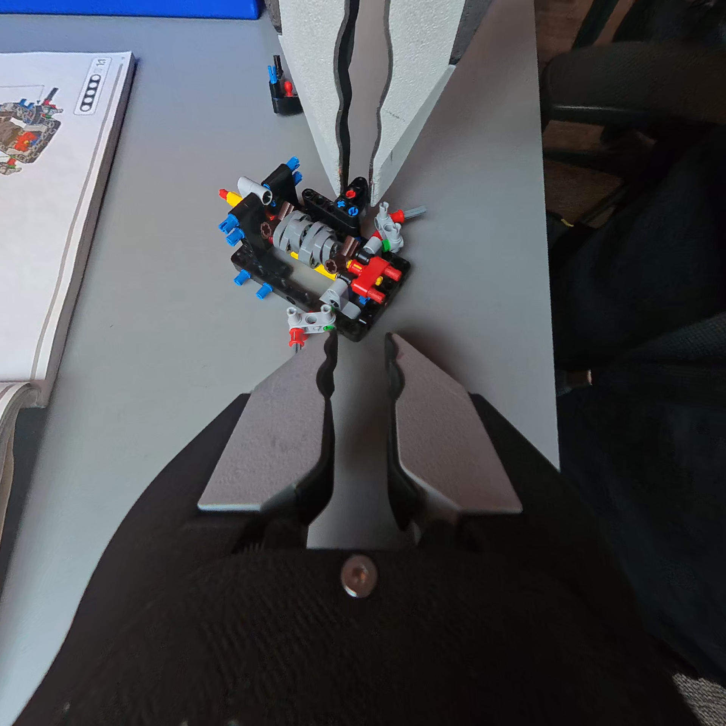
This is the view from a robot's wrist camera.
Estimate the camera's range to point (x=679, y=259). 159 millimeters
Compare the depth of point (x=536, y=145) and point (x=684, y=372). Which is farther? Point (x=536, y=145)
Is point (x=676, y=26) more than 400 millimeters from where the picture was taken? Return a boolean. True
